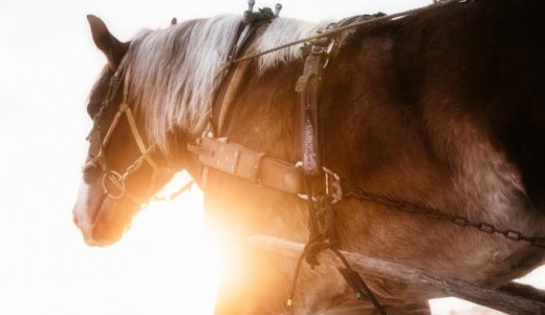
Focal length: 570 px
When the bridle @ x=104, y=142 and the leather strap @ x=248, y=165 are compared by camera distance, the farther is the bridle.
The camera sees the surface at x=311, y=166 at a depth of 1.5m.
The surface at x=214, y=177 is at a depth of 1.7m.
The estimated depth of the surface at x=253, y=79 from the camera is 1.7m.
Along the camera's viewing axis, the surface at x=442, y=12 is 1.4m out.
